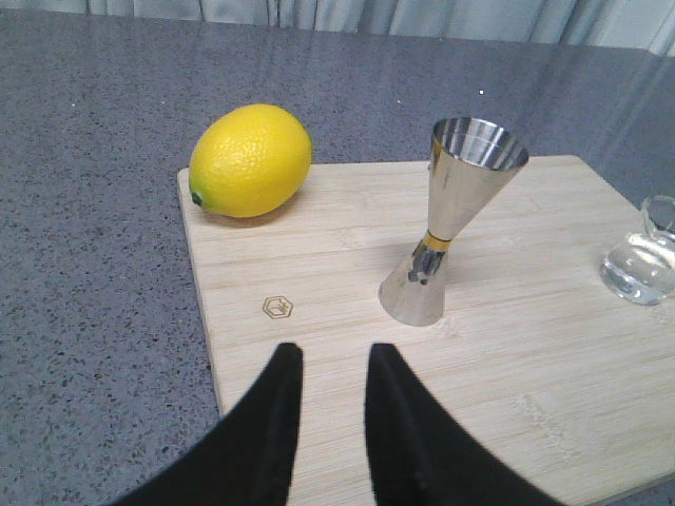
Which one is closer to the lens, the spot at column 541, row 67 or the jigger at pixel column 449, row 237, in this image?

the jigger at pixel column 449, row 237

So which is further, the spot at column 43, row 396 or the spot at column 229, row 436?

the spot at column 43, row 396

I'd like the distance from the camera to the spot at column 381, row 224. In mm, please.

~375 mm

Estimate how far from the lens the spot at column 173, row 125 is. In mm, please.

~452 mm

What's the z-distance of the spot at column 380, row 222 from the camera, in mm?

~375 mm

